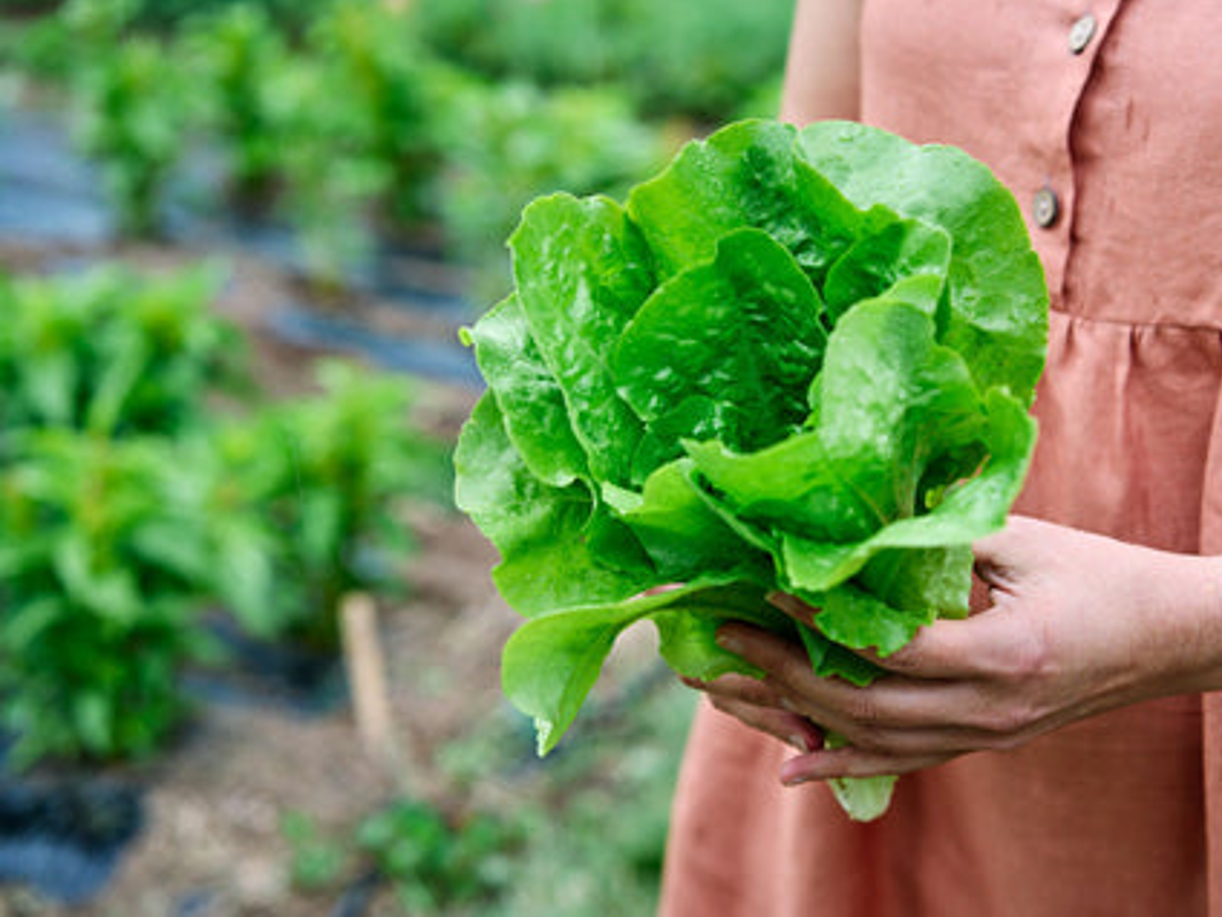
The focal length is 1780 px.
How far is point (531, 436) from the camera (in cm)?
65.6
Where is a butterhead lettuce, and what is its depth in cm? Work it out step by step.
Position in the image: (750, 405)
Opposite edges: (502, 664), (1010, 197)
Size in the image = sqrt((1010 - 502)^2 + (664 - 197)^2) = 690 px
Physical size ≈ 25.3 cm
Depth = focal length * physical size / size in the image = 1780 * 25.3 / 690 = 65.3 cm
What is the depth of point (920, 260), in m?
0.625
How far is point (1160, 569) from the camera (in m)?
0.670
